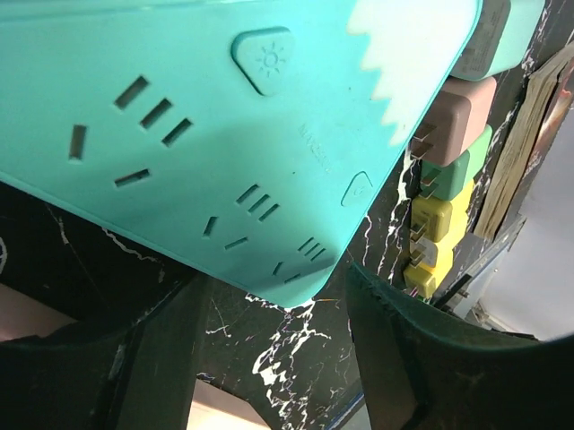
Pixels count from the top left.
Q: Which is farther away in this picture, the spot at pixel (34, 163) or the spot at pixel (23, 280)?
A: spot at pixel (23, 280)
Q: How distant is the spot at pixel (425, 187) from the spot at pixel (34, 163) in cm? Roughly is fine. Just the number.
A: 24
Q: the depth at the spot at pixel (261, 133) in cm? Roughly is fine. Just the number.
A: 9
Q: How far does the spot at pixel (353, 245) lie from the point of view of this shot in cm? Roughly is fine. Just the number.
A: 24
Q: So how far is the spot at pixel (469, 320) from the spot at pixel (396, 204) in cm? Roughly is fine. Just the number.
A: 67
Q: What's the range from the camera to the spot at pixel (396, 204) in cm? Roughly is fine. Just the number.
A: 25
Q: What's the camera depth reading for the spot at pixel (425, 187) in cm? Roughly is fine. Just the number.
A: 26
